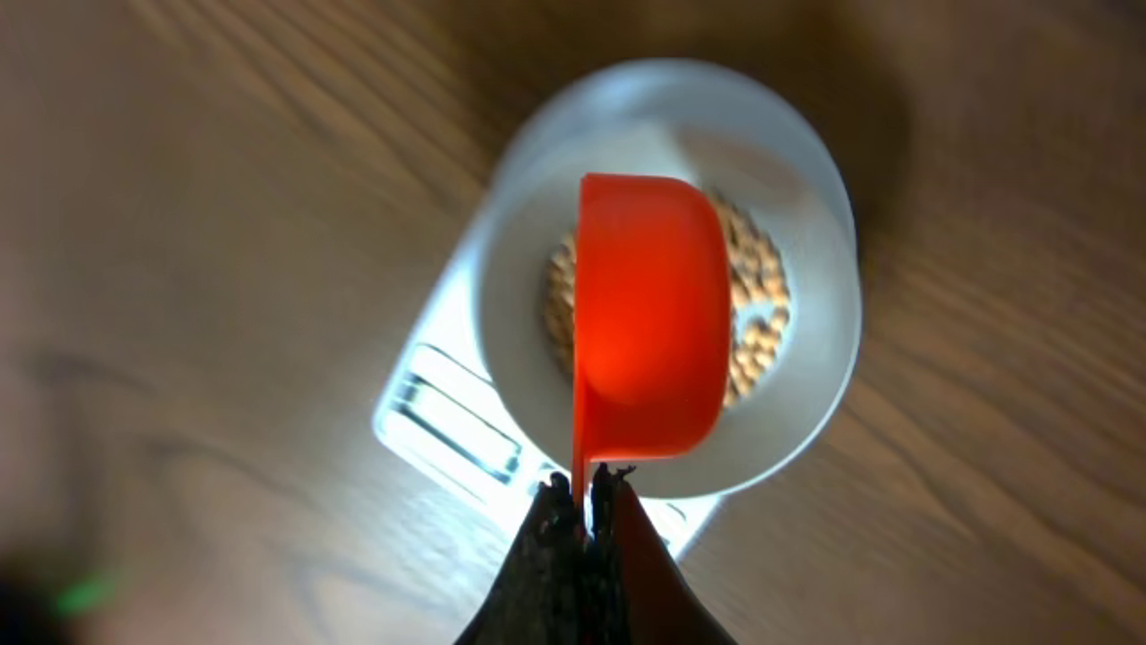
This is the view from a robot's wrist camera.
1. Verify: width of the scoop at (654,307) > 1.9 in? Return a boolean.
False
